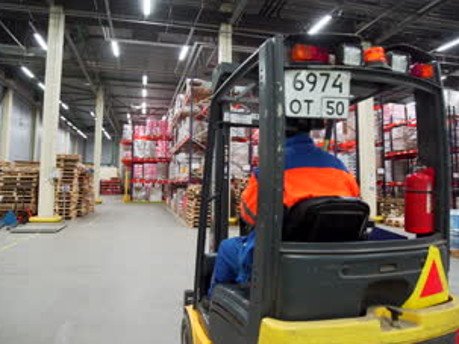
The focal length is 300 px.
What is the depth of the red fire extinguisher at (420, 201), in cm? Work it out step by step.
Edges: (419, 169), (419, 235)
Real span ≈ 37.0 cm
Apparent span = 235 - 169 = 66 px
Depth = focal length · real span / apparent span = 300 · 37.0 / 66 = 168.2 cm
